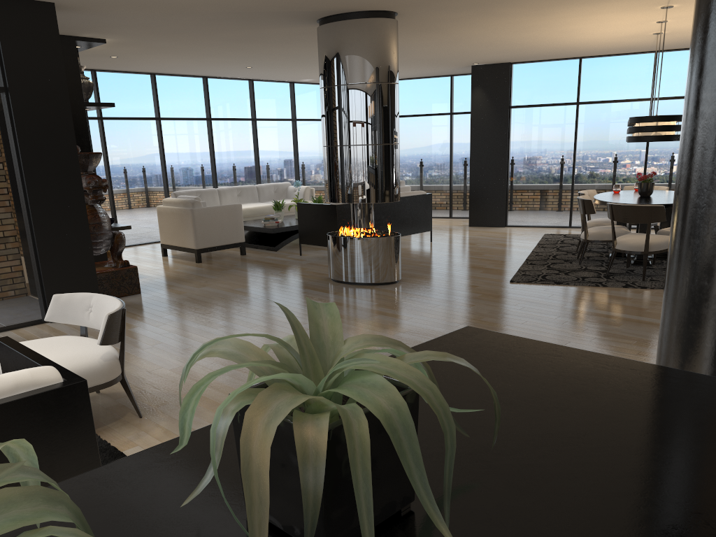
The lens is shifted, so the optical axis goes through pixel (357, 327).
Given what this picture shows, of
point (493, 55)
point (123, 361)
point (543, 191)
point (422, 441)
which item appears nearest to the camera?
point (422, 441)

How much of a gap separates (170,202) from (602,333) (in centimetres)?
630

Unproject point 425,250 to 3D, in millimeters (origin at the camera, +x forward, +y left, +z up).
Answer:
(8909, -974, 1111)

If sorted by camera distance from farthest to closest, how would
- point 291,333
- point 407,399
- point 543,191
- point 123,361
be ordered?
point 543,191
point 291,333
point 123,361
point 407,399

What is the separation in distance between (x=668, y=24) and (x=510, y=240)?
344 centimetres

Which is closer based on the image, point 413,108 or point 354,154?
point 354,154

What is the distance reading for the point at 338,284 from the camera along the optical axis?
6918 millimetres

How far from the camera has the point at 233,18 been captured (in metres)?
6.15

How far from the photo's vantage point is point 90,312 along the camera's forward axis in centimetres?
372

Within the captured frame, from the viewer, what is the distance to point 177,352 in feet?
15.6

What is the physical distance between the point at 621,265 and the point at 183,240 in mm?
5733

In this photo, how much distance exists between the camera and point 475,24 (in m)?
6.91

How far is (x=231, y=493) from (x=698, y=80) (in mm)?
1851

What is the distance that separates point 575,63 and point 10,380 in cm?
1028

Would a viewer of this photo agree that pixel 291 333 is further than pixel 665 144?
No

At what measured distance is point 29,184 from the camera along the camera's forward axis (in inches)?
212

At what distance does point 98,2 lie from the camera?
17.4 ft

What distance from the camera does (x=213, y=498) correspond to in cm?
74

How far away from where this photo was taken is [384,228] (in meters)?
6.73

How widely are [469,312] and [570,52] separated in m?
5.92

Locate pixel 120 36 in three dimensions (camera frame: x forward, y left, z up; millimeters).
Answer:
(6846, 2633, 3234)

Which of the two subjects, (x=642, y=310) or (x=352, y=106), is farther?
(x=352, y=106)

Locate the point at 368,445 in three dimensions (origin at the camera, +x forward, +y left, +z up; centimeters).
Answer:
(55, -1, -10)
